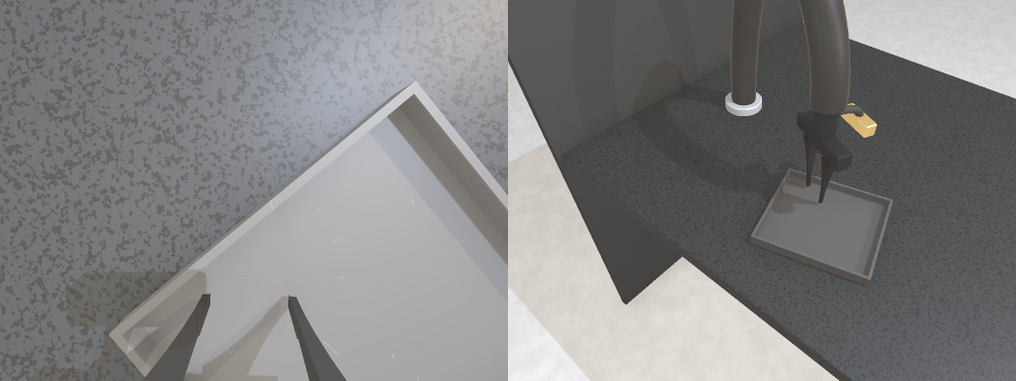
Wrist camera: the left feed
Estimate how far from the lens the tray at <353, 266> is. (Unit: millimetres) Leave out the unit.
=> 149
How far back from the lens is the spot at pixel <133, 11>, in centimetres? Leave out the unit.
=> 14.8
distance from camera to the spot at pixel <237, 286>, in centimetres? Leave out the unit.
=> 14.9
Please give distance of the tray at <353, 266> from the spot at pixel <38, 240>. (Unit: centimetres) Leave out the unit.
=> 19.0
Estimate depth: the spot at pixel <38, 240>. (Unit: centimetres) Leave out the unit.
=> 15.1
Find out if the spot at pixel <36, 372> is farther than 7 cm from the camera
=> yes
